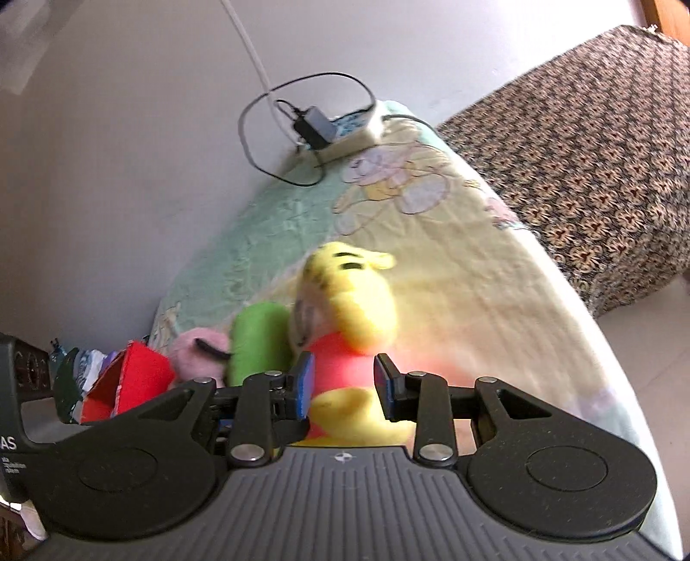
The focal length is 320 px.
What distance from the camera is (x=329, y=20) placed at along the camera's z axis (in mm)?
451

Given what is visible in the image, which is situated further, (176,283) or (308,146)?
(176,283)

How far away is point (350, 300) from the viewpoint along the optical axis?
0.613ft

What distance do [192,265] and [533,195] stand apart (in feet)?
2.49

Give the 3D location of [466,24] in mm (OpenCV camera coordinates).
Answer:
(249, -525, 471)

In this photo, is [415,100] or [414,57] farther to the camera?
[415,100]

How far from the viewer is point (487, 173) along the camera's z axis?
1.590 feet

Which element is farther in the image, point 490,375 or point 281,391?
point 490,375

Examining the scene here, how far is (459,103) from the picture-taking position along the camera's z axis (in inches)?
23.65

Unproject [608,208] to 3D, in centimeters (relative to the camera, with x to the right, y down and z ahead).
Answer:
(34.3, -9.1, 30.7)

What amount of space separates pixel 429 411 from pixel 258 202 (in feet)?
2.20

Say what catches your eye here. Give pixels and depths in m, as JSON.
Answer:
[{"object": "bed", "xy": [496, 302], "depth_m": 0.226}]

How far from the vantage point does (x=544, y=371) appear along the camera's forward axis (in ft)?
0.57

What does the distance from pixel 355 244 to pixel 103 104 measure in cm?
60.7

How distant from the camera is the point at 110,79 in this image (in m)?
0.41

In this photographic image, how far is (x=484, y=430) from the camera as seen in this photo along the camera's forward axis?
0.07 m

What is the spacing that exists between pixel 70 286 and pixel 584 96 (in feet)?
4.54

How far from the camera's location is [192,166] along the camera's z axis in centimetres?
59.6
